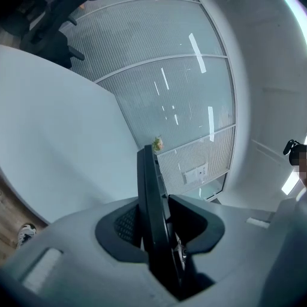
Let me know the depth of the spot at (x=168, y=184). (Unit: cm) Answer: ~157.9 cm.
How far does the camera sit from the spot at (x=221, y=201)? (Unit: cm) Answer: ~211.8 cm.
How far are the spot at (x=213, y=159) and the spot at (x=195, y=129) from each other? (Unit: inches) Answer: ~29.5 in.
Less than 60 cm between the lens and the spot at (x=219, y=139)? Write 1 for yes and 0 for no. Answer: 0
